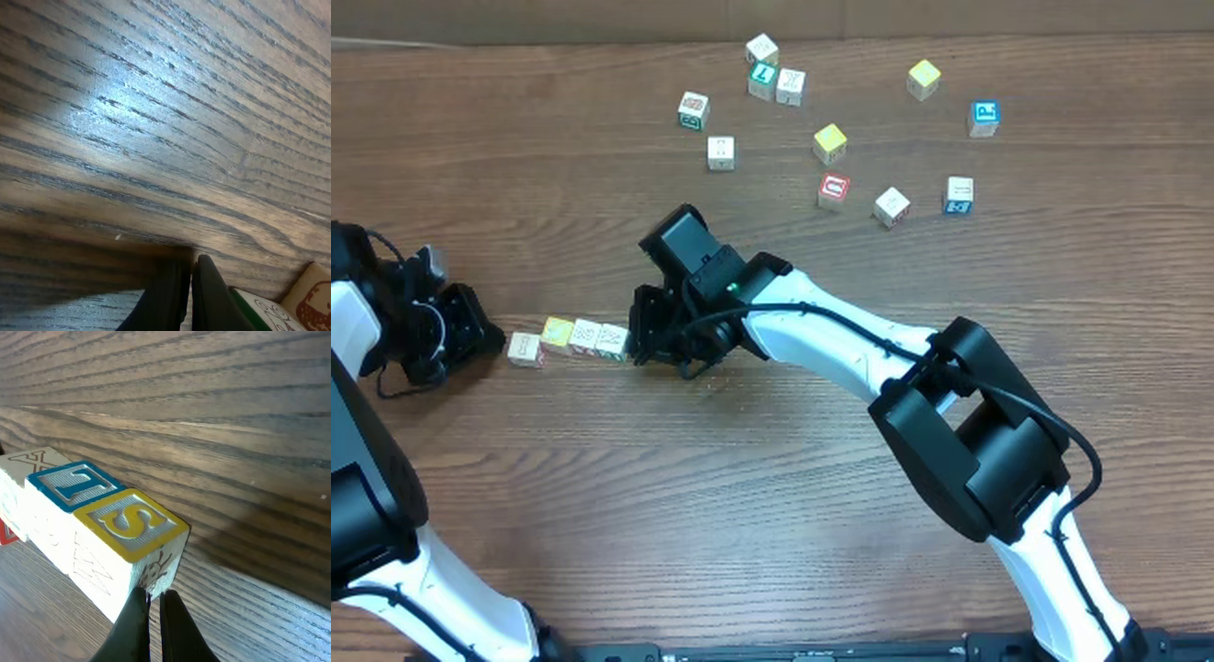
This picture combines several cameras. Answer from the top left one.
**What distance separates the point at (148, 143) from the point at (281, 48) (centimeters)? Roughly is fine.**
5

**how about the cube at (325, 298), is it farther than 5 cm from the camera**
Yes.

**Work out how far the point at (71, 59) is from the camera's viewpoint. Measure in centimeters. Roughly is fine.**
7

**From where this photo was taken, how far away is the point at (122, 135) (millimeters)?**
78

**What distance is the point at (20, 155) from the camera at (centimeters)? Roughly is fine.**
7

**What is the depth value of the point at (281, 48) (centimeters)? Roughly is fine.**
9

